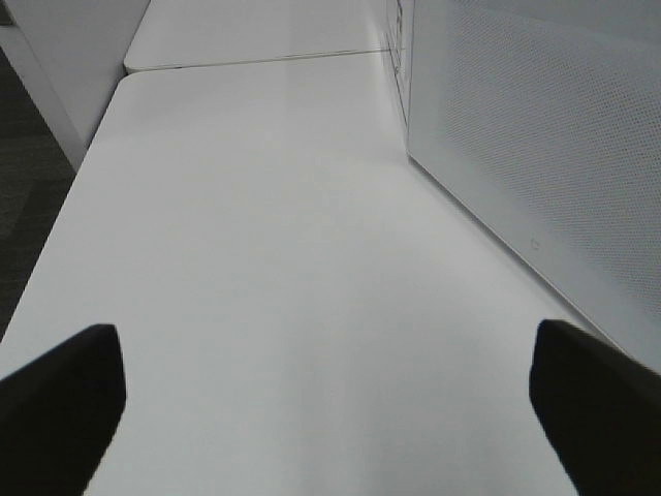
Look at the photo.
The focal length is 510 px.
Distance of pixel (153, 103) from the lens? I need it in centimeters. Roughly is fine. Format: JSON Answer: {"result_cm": 65}
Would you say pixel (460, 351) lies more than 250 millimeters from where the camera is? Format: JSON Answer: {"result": true}
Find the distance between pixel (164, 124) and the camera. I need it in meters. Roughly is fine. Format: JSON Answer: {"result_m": 0.62}
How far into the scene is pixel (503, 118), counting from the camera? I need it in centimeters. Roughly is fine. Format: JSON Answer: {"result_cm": 37}
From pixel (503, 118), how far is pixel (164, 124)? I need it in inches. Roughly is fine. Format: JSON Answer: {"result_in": 16}
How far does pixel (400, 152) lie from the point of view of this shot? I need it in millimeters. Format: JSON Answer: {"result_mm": 546}
